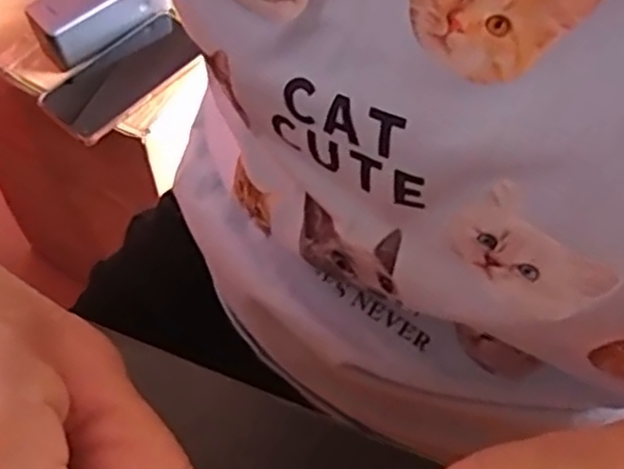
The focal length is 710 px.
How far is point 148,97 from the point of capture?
634 millimetres

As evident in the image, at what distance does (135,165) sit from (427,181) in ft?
1.973

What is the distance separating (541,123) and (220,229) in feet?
0.720

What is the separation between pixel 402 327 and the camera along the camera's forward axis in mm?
324

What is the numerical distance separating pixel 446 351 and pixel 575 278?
0.108m

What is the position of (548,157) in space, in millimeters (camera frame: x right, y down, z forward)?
(64, -21, 200)

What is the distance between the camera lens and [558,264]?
8.70 inches

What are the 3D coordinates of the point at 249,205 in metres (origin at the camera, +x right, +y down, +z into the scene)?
(-0.030, -0.014, 0.330)

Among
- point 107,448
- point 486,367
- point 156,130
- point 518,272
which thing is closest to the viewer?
point 107,448

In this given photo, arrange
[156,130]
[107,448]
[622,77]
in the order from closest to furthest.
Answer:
[107,448], [622,77], [156,130]

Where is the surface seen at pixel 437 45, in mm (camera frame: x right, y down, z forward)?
(34, -52, 198)

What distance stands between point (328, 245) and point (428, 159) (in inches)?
3.02

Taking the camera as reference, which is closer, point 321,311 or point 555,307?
point 555,307

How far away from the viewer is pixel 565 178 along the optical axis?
0.659 feet

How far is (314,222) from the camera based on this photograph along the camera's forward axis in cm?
29.0

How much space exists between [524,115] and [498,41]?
22mm

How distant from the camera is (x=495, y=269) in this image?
0.784 ft

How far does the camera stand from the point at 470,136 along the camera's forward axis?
209 mm

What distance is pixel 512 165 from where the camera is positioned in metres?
0.207

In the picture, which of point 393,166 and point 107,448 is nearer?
point 107,448

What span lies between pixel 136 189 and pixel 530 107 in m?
0.637

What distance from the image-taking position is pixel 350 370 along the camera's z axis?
329 millimetres

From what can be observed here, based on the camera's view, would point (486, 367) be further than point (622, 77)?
Yes
